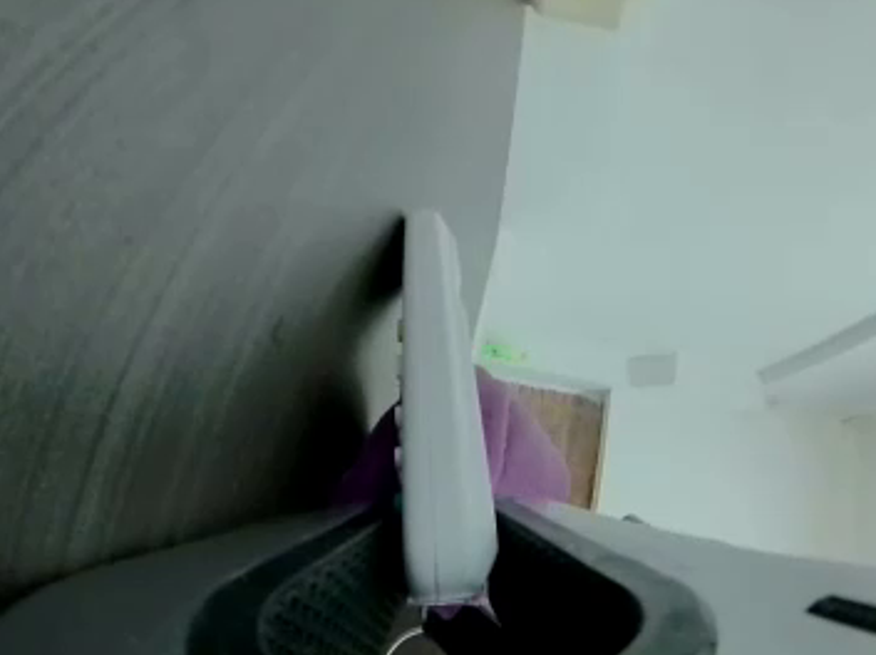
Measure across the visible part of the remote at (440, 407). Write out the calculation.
Actual span ≈ 2.2 cm
Edges: (397, 410), (479, 406)
Span in the image = √((479 − 397)² + (410 − 406)²) = 82 px
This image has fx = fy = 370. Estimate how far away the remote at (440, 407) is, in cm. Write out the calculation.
Depth = focal length × actual span ÷ span in the image = 370 × 2.2 ÷ 82 = 9.9 cm
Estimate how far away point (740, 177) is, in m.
0.651
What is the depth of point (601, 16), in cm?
38.2
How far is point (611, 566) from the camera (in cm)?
5.7
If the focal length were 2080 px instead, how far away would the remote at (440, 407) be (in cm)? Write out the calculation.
Depth = focal length × actual span ÷ span in the image = 2080 × 2.2 ÷ 82 = 55.8 cm
